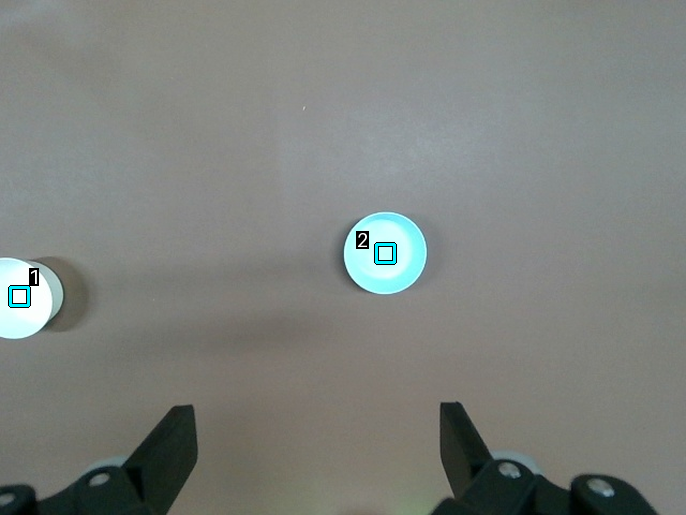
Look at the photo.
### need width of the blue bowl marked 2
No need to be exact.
5 in

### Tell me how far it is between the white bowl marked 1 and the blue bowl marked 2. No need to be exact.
22 in

